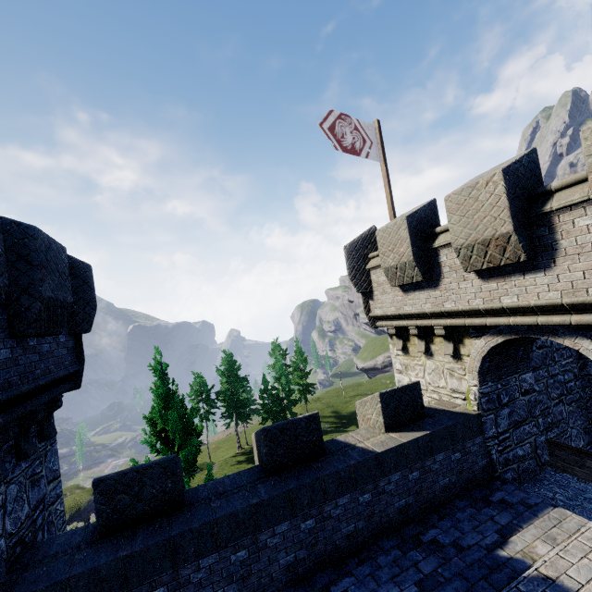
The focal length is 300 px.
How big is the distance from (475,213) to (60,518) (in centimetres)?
1119

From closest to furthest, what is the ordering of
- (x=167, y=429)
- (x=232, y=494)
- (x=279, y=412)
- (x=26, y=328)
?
(x=26, y=328), (x=232, y=494), (x=167, y=429), (x=279, y=412)

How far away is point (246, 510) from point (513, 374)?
763cm

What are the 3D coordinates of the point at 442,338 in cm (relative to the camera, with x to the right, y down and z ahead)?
(416, 119, 839)

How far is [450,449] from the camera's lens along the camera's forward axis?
7113mm

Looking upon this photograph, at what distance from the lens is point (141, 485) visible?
5.28 meters

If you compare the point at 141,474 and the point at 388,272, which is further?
the point at 388,272

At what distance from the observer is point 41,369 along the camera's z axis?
18.2ft

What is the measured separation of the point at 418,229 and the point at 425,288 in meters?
1.62

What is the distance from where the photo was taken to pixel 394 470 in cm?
649

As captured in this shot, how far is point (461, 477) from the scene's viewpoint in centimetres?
715

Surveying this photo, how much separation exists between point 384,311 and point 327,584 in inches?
279

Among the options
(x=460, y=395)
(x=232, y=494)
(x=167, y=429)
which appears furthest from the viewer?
(x=167, y=429)

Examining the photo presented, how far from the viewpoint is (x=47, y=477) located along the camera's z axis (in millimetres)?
6270

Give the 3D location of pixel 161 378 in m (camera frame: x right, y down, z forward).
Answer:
(-5.25, 3.23, 11.54)

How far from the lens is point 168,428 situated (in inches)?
446

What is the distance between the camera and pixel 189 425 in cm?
1128

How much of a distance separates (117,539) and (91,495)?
40005 mm

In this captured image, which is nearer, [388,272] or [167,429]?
[388,272]

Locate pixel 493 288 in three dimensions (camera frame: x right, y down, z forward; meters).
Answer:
(4.36, -0.17, 6.54)

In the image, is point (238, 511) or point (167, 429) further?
point (167, 429)

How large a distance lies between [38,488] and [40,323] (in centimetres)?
358

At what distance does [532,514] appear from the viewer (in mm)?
6223
